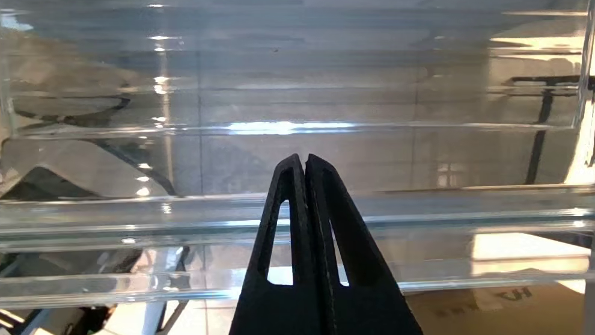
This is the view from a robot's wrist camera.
Query: From where this photo was taken, how far away is the point at (452,73), in cm?
Result: The point at (452,73) sits about 26.7 centimetres away.
Query: Give me the range from the camera to the point at (434,70). [cm]
Result: 26.5 centimetres from the camera.
Query: How far are the point at (452,73) and the point at (367,53) from each other, in cm?
Result: Just about 6.0 centimetres.
Query: Find the depth of the point at (367,53). [cm]
Result: Roughly 25.7 centimetres.
